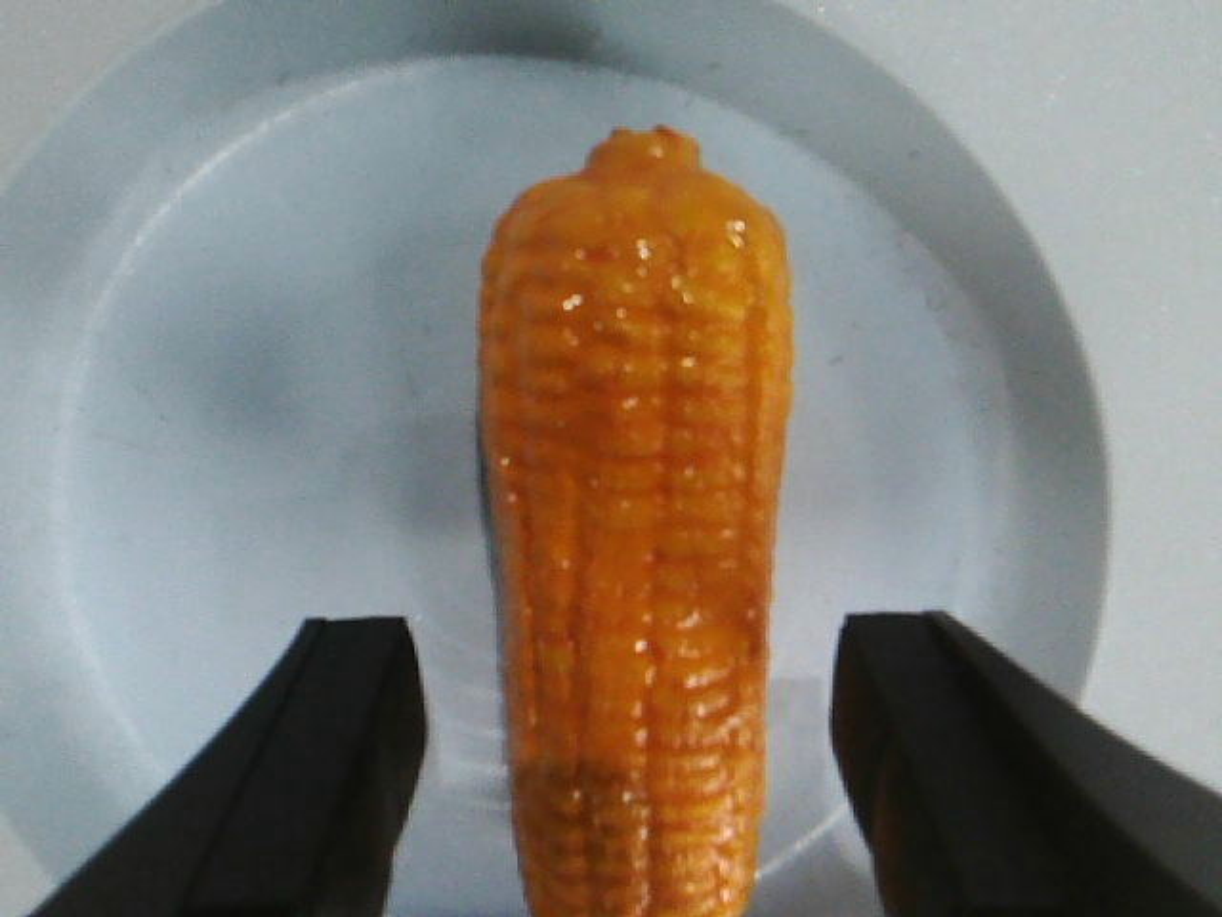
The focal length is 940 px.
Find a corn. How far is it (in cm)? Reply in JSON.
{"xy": [638, 323], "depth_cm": 11.1}
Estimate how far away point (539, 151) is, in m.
0.151
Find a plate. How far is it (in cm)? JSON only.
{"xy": [239, 266], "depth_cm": 15.4}
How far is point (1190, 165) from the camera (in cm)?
15.2
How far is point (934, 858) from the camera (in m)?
0.080
